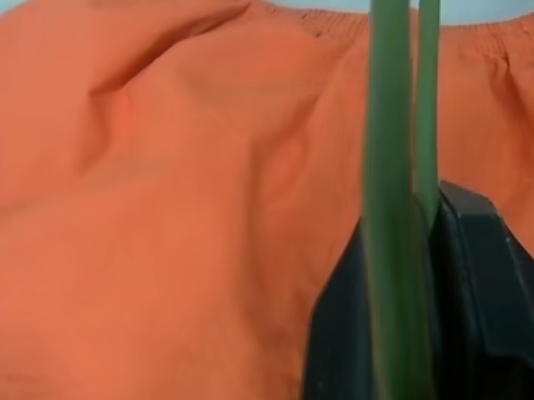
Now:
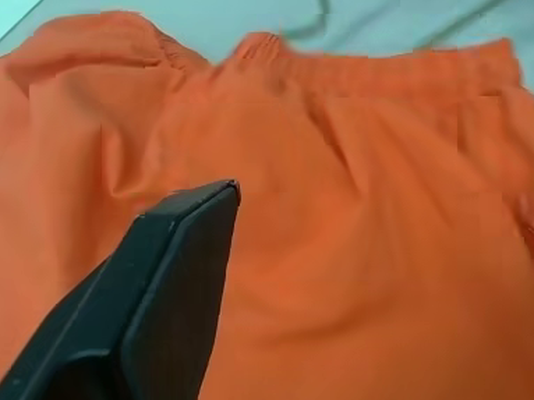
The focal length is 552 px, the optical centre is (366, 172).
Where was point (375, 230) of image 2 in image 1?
out of view
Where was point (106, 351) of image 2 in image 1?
on the gripper
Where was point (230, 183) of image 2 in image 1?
on the gripper
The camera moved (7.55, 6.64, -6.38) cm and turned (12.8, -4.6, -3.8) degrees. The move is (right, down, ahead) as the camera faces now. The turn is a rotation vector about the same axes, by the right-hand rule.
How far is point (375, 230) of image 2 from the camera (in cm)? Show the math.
Match in image 1: out of view, so can't triangulate
Depth: about 23.6 cm
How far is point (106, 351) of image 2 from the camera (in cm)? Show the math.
Match in image 1: it moves with the camera, so can't triangulate
Depth: about 5.9 cm
